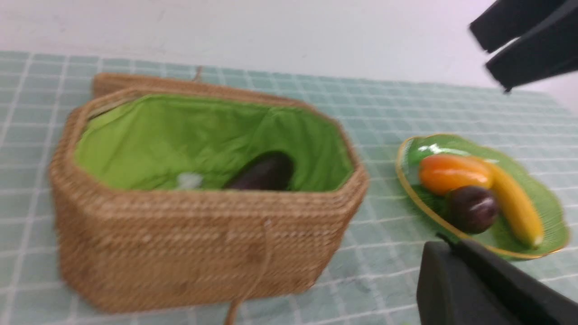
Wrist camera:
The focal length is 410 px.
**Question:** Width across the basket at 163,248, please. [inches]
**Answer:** 9.1 in

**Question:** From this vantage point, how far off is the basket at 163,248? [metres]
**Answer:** 0.310 m

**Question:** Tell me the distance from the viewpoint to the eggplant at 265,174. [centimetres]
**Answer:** 43.2 cm

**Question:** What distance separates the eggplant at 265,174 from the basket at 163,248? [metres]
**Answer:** 0.151 m

